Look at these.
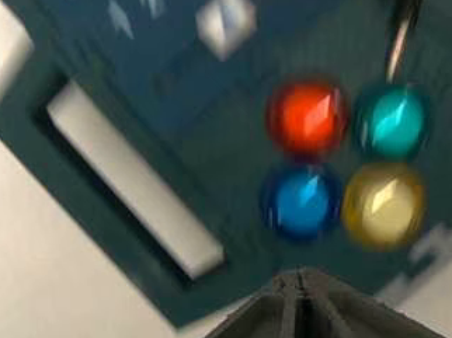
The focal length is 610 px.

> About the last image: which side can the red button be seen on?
right
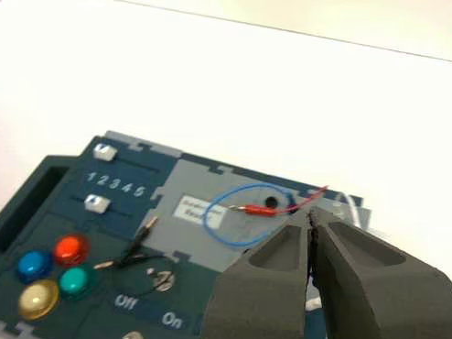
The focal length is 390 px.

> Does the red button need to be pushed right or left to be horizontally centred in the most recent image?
right
